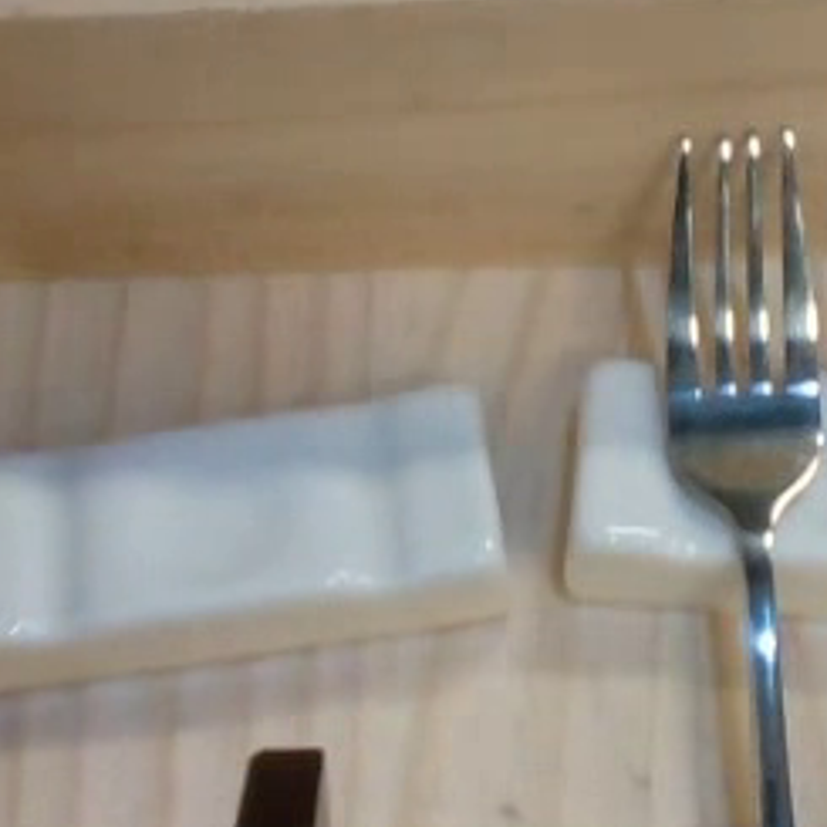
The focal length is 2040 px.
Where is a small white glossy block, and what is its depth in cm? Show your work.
Position in the image: (281, 531)
Opposite edges: (195, 431), (229, 655)
Span in pixels = √((229 − 195)² + (655 − 431)²) = 227 px
Actual span ≈ 4.2 cm
Distance = focal length × actual span / span in pixels = 2040 × 4.2 / 227 = 37.7 cm
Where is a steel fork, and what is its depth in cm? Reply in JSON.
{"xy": [747, 437], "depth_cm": 35.9}
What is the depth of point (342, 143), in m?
0.367
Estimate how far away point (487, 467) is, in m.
0.370
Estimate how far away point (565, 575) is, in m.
0.371
